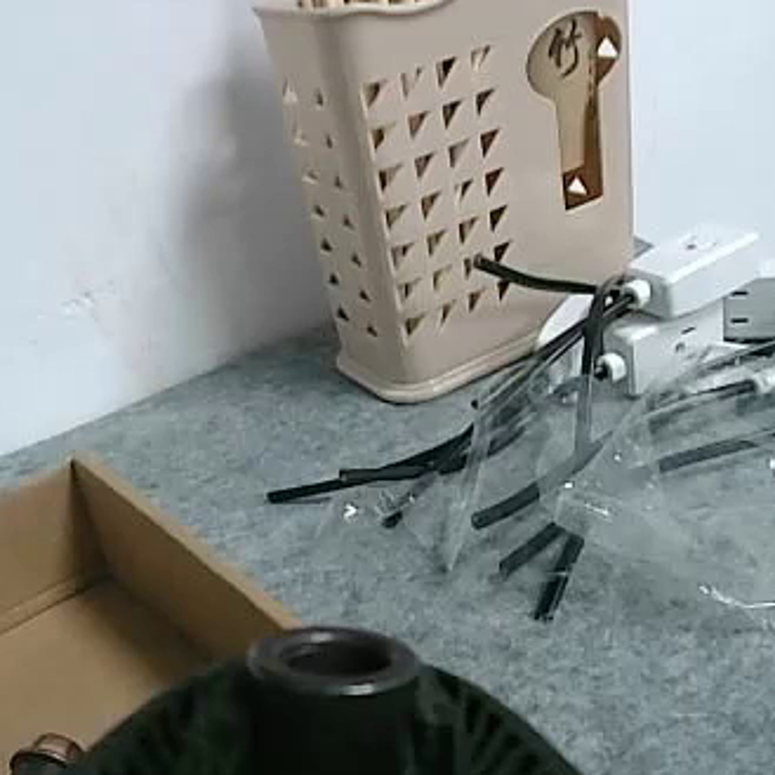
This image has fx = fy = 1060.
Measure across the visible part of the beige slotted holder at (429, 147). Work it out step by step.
Physical size: about 14.0 cm
Edges: (309, 210), (627, 143)
Size in the image = sqrt((627 - 309)^2 + (210 - 143)^2) = 325 px
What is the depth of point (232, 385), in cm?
50.0
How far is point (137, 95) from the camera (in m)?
0.460
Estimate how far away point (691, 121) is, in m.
0.652
